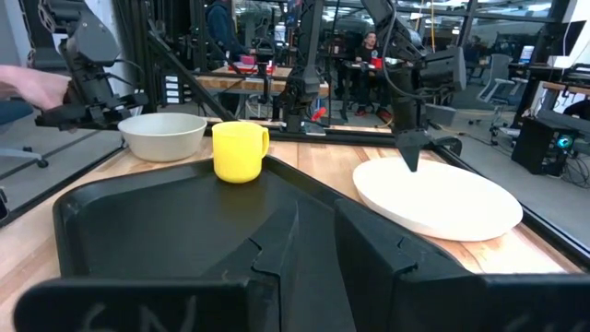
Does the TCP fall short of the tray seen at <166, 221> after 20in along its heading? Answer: No.
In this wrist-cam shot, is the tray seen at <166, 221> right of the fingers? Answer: No.
